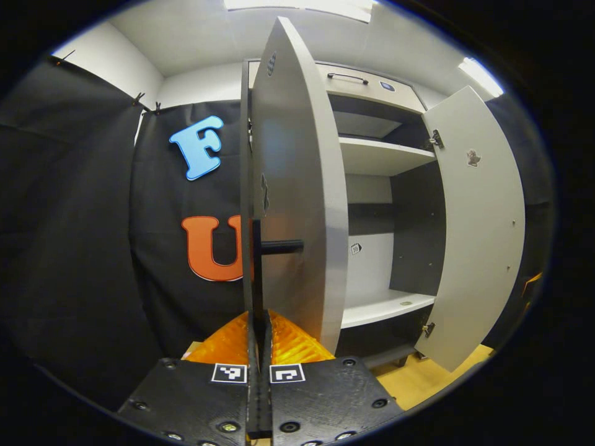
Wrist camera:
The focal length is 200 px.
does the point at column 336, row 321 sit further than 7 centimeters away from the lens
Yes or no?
Yes

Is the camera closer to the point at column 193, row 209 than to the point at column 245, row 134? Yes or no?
No

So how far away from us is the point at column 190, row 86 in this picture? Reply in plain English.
About 79.3 centimeters.

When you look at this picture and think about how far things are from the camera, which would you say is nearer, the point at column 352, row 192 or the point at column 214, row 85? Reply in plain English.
The nearer one is the point at column 352, row 192.

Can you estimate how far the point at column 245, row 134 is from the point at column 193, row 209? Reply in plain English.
approx 54.9 centimeters

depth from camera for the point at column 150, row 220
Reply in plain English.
Roughly 66.4 centimeters from the viewpoint.

